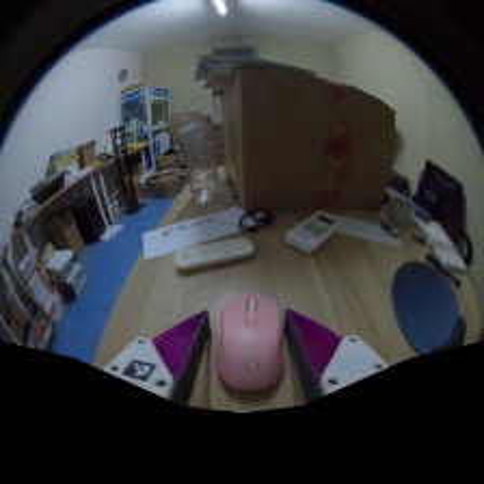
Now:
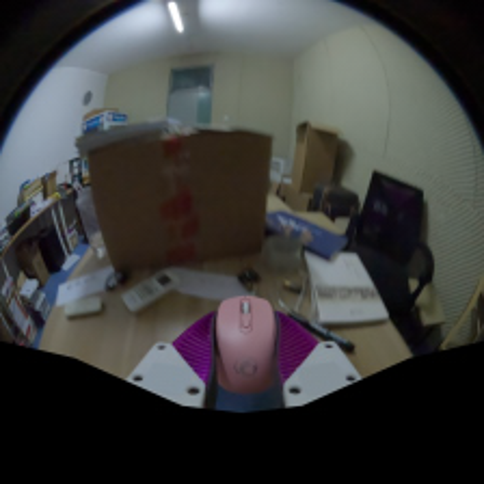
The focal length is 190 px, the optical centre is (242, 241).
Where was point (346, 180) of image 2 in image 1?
[398, 165]
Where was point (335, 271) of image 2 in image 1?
[435, 231]
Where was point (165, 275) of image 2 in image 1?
[323, 216]
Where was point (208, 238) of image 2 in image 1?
[354, 186]
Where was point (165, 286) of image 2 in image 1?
[331, 225]
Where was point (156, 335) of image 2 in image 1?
[350, 276]
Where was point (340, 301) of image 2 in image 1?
[445, 251]
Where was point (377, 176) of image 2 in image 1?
[429, 165]
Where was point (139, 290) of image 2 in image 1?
[304, 228]
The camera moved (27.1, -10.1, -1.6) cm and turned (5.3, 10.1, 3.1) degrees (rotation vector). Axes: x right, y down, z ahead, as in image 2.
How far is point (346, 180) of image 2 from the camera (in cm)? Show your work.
Match in image 1: (398, 165)
Lens distortion: too large to triangulate
Depth ≈ 182.4 cm
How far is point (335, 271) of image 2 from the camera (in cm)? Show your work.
Match in image 1: (435, 231)
Lens distortion: too large to triangulate
Depth ≈ 43.4 cm
